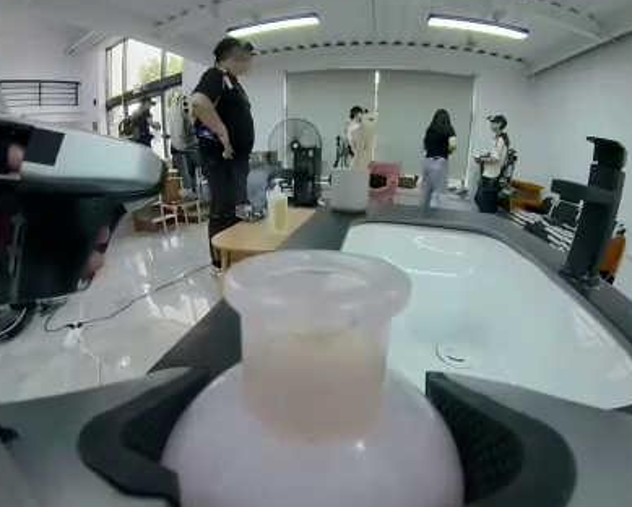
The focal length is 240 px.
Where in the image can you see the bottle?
(311,485)

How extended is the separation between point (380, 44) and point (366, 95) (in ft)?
3.044

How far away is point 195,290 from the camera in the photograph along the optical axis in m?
1.675

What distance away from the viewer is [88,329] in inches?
45.01

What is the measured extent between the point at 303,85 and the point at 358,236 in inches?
192.99

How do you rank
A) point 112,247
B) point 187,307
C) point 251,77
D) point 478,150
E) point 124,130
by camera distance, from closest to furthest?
point 187,307, point 112,247, point 124,130, point 478,150, point 251,77

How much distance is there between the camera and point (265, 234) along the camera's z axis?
136.6cm

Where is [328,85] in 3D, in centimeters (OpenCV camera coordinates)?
(24.8, -311.0, 402.6)

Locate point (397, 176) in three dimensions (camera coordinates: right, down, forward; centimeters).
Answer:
(136.7, -130.1, 392.8)

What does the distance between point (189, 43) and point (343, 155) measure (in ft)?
10.550

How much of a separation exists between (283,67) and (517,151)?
175.88 inches

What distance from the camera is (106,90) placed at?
507.8cm

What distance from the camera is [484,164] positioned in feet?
9.485

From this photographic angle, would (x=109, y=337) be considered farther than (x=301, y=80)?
No

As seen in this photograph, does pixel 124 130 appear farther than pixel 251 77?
No

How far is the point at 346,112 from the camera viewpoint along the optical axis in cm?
412.9

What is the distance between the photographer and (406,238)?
1.460ft

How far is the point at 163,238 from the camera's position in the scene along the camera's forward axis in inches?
107.66
